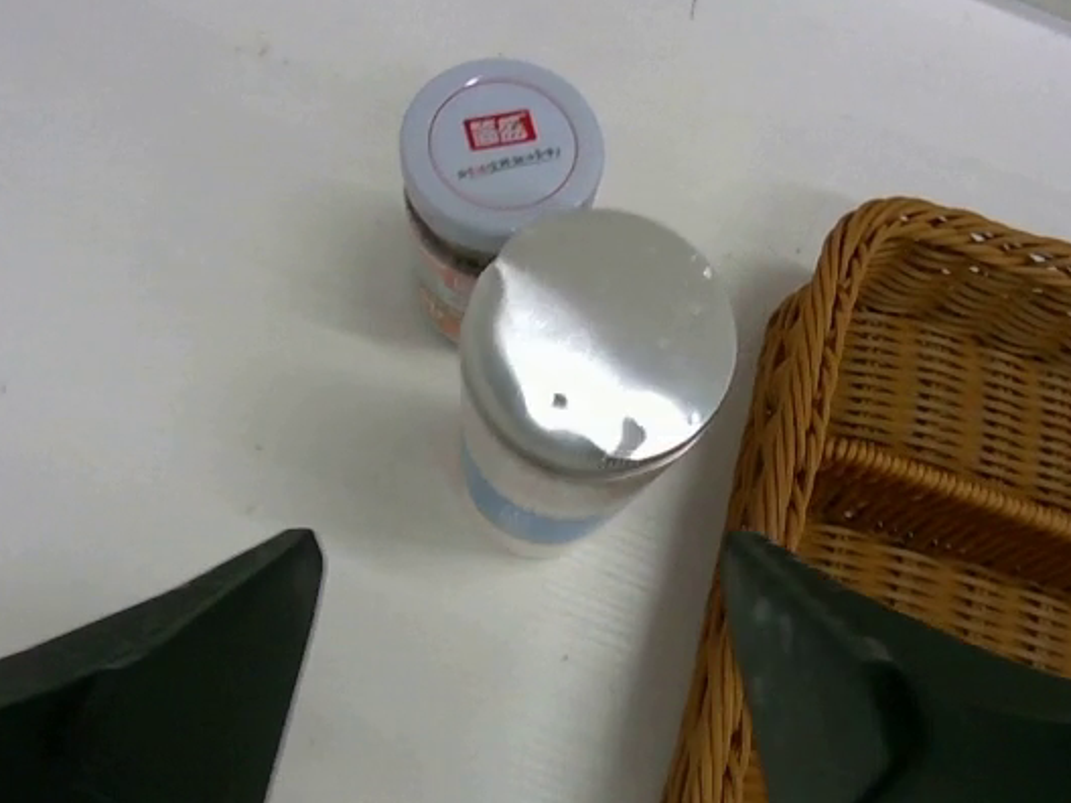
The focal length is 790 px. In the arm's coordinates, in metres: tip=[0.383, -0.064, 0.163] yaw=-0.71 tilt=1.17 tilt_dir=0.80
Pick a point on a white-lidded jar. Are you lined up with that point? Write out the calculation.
White-lidded jar: at (502, 144)
Going straight down, the gripper lands at: (475, 619)
Offset right in the image ~ -0.001 m
Offset up in the image ~ 0.130 m
Image right, in the arm's axes = (cos(yaw), sin(yaw)) = (cos(-0.71), sin(-0.71)) = (0.758, -0.652)
Image up, in the arm's axes = (-sin(yaw), cos(yaw)) = (0.652, 0.758)
Move = offset right * image right + offset up * image up = -0.001 * (0.758, -0.652) + 0.130 * (0.652, 0.758) = (0.084, 0.099) m
New position = tip + move = (0.383, -0.064) + (0.084, 0.099) = (0.467, 0.035) m
Length of the move = sqrt(0.084**2 + 0.099**2) = 0.130 m
Lined up (within 0.02 m)? 0.130 >= 0.02, so no
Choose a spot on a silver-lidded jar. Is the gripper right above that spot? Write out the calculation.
Silver-lidded jar: at (601, 339)
Going straight down, the gripper lands at: (475, 619)
Offset right in the image ~ 0.018 m
Offset up in the image ~ 0.046 m
Image right, in the arm's axes = (cos(yaw), sin(yaw)) = (cos(-0.71), sin(-0.71)) = (0.758, -0.652)
Image up, in the arm's axes = (-sin(yaw), cos(yaw)) = (0.652, 0.758)
Move = offset right * image right + offset up * image up = 0.018 * (0.758, -0.652) + 0.046 * (0.652, 0.758) = (0.044, 0.023) m
New position = tip + move = (0.383, -0.064) + (0.044, 0.023) = (0.427, -0.041) m
Length of the move = sqrt(0.044**2 + 0.023**2) = 0.050 m
Lined up (within 0.02 m)? 0.050 >= 0.02, so no
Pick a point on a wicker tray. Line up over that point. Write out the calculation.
Wicker tray: at (974, 441)
Going straight down, the gripper lands at: (475, 619)
Offset right in the image ~ 0.202 m
Offset up in the image ~ 0.072 m
Image right, in the arm's axes = (cos(yaw), sin(yaw)) = (cos(-0.71), sin(-0.71)) = (0.758, -0.652)
Image up, in the arm's axes = (-sin(yaw), cos(yaw)) = (0.652, 0.758)
Move = offset right * image right + offset up * image up = 0.202 * (0.758, -0.652) + 0.072 * (0.652, 0.758) = (0.200, -0.077) m
New position = tip + move = (0.383, -0.064) + (0.200, -0.077) = (0.583, -0.141) m
Length of the move = sqrt(0.200**2 + (-0.077)**2) = 0.214 m
Lined up before the move (within 0.02 m)? 0.214 >= 0.02, so no
